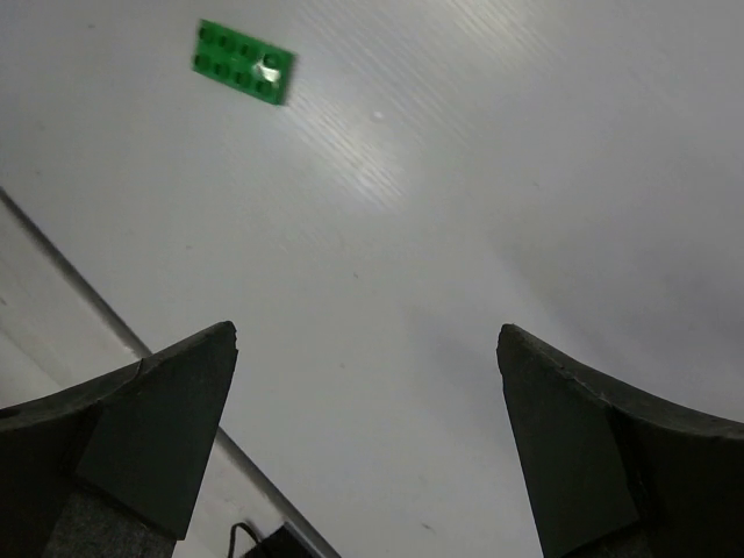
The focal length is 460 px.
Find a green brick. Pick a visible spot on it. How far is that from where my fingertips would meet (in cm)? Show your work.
Where the fingertips would meet: at (364, 333), depth ≈ 14.9 cm
Green brick: at (238, 61), depth ≈ 27.7 cm
Forward = object depth - fingertip depth = 27.7 - 14.9 = 12.8 cm
Right of the fingertips ≈ -8.2 cm
Down from the fingertips ≈ -15.0 cm
Distance = sqrt(forward^2 + right^2 + down^2) = sqrt(12.8^2 + (-8.2)^2 + (-15.0)^2) = 21.4 cm
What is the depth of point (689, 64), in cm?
20.7
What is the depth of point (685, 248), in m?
0.227
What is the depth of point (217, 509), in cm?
40.9
